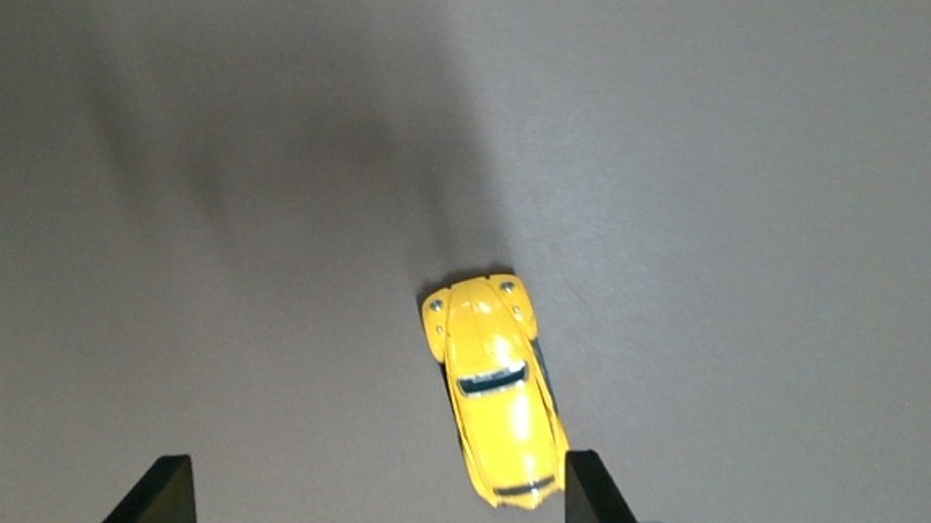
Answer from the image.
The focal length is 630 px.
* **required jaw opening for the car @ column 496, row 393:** 4 centimetres
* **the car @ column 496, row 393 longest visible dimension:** 10 centimetres
